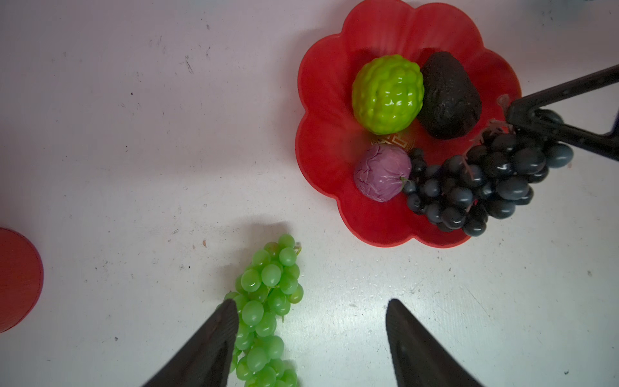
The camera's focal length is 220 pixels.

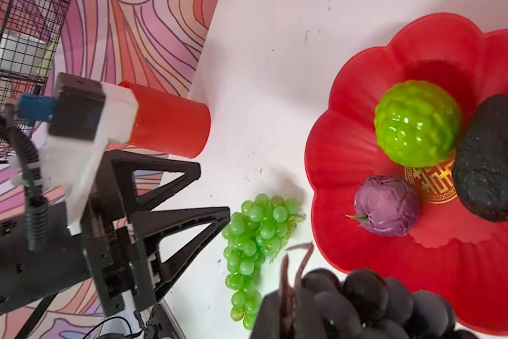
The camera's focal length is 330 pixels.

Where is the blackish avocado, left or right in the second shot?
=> Right
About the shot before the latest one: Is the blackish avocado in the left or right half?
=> Right
